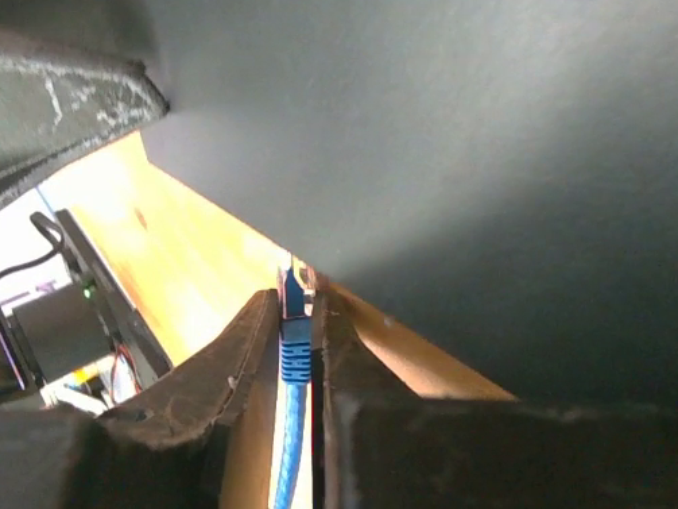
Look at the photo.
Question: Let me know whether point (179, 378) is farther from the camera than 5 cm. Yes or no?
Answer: yes

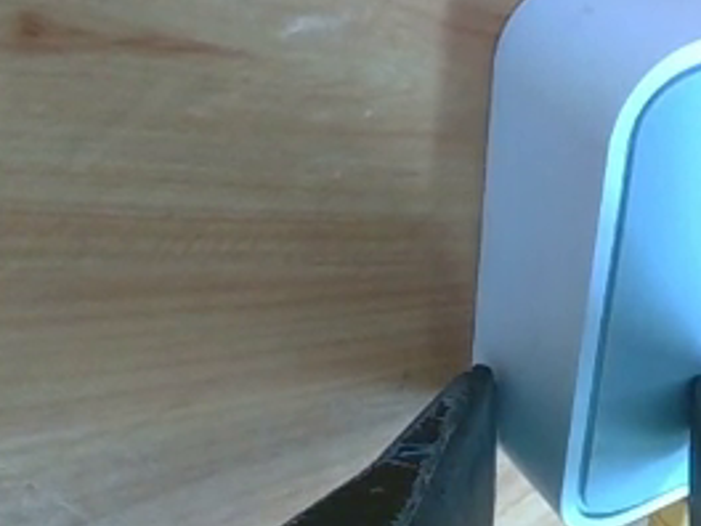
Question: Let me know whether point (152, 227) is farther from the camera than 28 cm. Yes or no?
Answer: no

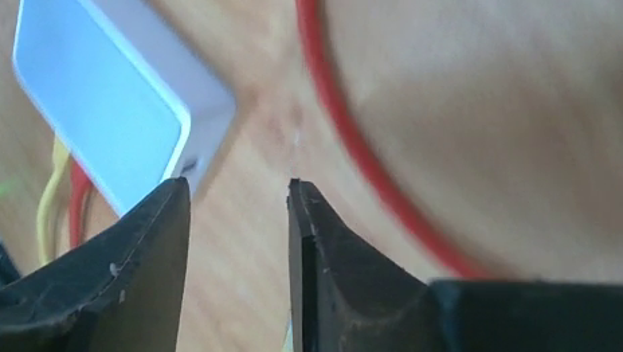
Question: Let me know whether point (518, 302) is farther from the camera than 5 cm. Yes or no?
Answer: no

